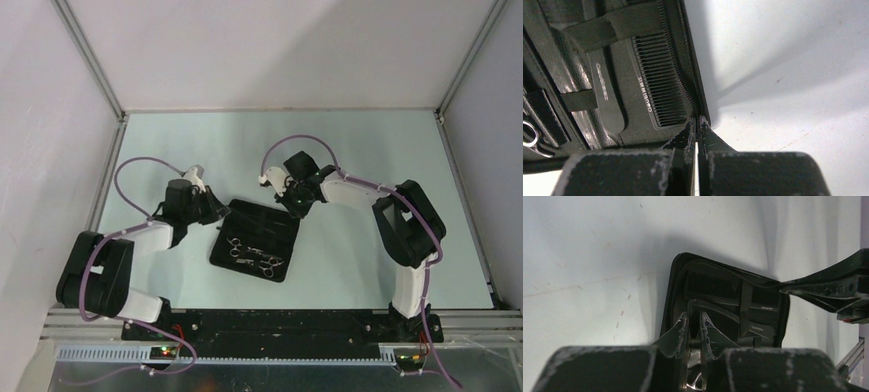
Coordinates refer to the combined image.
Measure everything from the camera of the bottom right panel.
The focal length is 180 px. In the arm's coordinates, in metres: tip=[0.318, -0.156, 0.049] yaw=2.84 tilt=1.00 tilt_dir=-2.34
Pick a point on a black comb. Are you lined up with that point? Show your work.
Black comb: at (711, 284)
Going straight down, the gripper lands at: (672, 312)
Offset right in the image ≈ 0.048 m
Offset up in the image ≈ 0.031 m
Image right, in the arm's axes = (cos(yaw), sin(yaw)) = (cos(2.84), sin(2.84)) = (-0.955, 0.297)
Image up, in the arm's axes = (-sin(yaw), cos(yaw)) = (-0.297, -0.955)
Move = offset right × image right + offset up × image up = 0.048 × (-0.955, 0.297) + 0.031 × (-0.297, -0.955) = (-0.055, -0.015) m
New position = tip + move = (0.318, -0.156) + (-0.055, -0.015) = (0.263, -0.171) m
Length of the move = √((-0.055)² + (-0.015)²) = 0.057 m
Lined up (within 0.02 m)? 0.057 ≥ 0.02, so no
